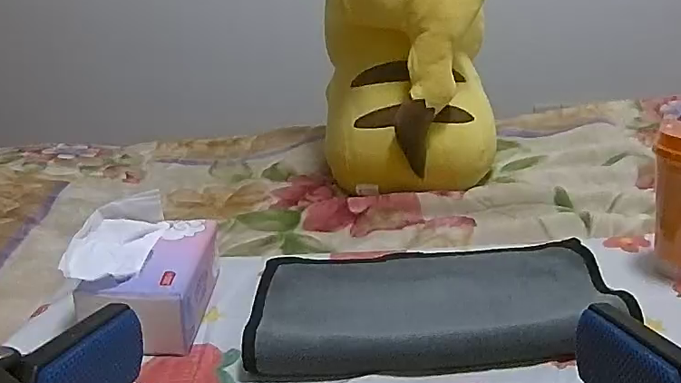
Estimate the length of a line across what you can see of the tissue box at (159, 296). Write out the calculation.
True size ≈ 7.5 cm
Opposite edges: (143, 266), (188, 349)
Apparent size = √((188 - 143)² + (349 - 266)²) = 94 px
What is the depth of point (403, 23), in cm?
84.5
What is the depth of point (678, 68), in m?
1.969
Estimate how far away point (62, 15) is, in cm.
181.7
